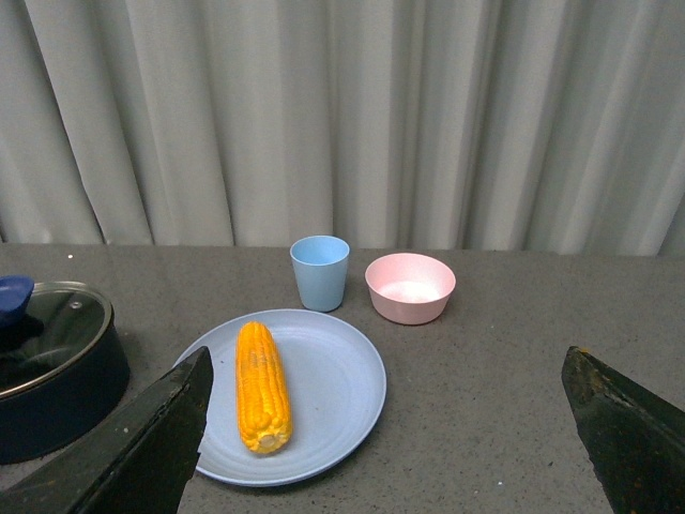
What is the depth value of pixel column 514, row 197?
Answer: 68.6 cm.
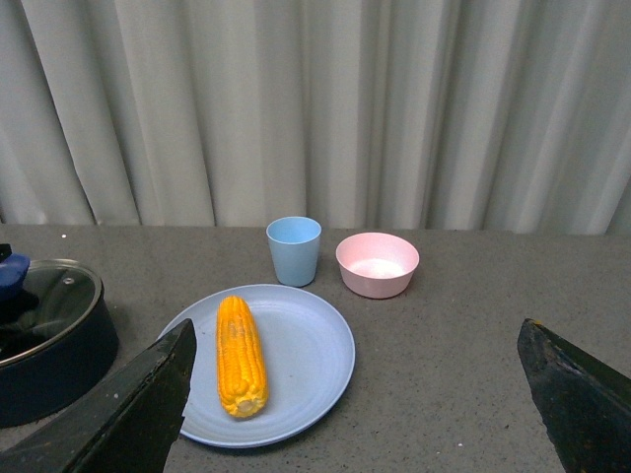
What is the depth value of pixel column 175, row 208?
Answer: 72.1 cm.
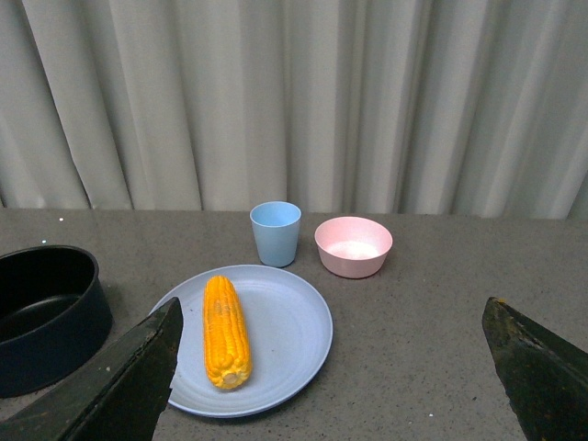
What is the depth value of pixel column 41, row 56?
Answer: 57.7 cm.
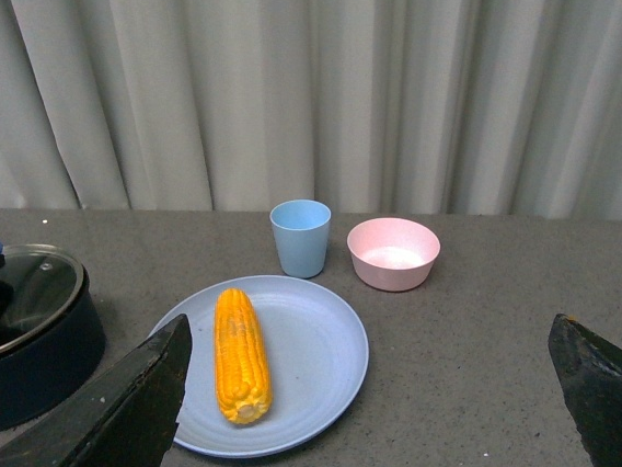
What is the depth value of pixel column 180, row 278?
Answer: 58.6 cm.
